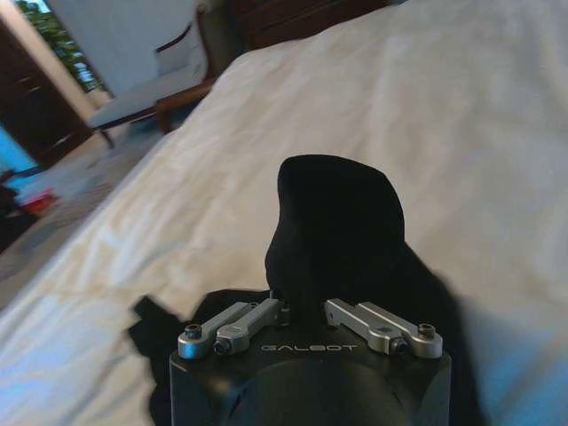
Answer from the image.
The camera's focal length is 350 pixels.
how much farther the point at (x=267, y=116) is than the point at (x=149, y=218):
6.5in
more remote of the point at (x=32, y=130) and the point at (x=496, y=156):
the point at (x=32, y=130)
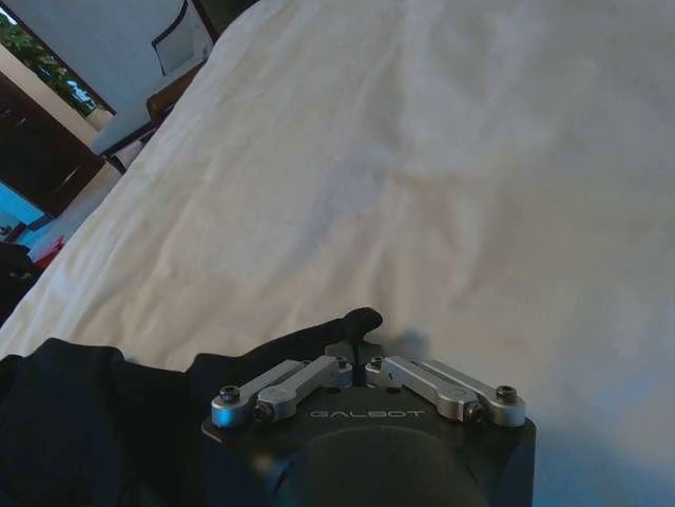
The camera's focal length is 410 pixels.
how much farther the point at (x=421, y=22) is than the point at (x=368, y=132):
2.8in
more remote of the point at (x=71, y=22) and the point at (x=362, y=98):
the point at (x=71, y=22)
